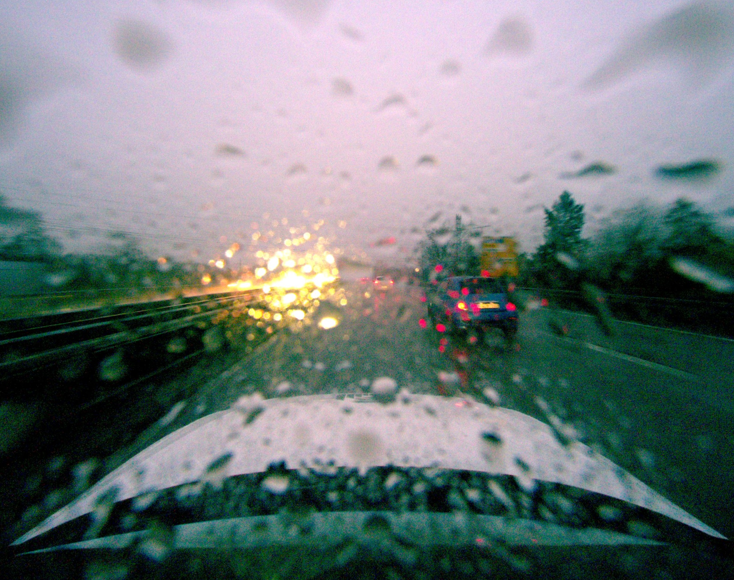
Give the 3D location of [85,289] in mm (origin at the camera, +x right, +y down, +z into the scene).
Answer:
(-7443, -10, 8197)

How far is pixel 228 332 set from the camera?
26.8 feet

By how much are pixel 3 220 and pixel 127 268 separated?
1484cm

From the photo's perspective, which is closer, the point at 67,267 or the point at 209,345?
the point at 209,345

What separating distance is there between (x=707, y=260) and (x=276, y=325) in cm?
2410

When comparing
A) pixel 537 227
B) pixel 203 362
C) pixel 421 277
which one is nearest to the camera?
pixel 203 362

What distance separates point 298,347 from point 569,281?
2459 cm

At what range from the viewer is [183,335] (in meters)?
5.39

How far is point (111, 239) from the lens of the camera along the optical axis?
27810mm

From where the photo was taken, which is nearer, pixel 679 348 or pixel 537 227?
pixel 679 348

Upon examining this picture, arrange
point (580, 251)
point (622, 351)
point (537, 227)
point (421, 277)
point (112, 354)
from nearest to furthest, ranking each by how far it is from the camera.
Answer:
1. point (112, 354)
2. point (622, 351)
3. point (537, 227)
4. point (580, 251)
5. point (421, 277)

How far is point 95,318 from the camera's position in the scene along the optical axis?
534 cm

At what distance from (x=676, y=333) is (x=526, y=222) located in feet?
62.6

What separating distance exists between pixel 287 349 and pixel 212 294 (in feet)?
14.1

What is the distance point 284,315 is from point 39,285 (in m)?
6.73

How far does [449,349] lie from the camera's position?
687 cm

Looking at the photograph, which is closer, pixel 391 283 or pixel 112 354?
pixel 112 354

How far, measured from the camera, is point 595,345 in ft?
22.6

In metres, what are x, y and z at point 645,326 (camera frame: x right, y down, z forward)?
(7.72, 0.97, 9.19)

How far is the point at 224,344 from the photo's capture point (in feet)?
23.3

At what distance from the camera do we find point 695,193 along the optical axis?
1715 inches

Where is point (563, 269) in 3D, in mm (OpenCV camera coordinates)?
(15205, -1633, 25282)

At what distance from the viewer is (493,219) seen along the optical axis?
24.6 meters
